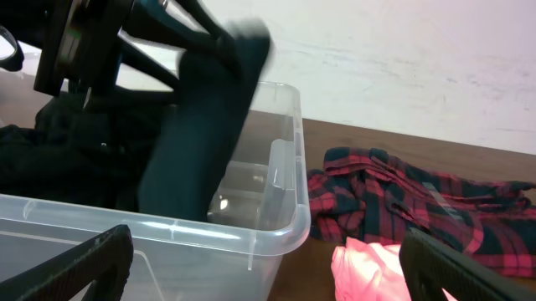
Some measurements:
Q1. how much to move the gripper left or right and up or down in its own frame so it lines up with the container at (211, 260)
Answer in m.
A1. 0.032 m left / 0.056 m down

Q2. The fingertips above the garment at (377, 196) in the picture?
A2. no

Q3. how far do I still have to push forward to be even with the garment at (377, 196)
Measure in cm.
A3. around 19.8 cm

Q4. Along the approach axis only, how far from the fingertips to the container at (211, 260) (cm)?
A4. around 4.7 cm

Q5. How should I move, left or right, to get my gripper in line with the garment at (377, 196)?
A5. right

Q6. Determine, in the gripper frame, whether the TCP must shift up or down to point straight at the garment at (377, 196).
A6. down

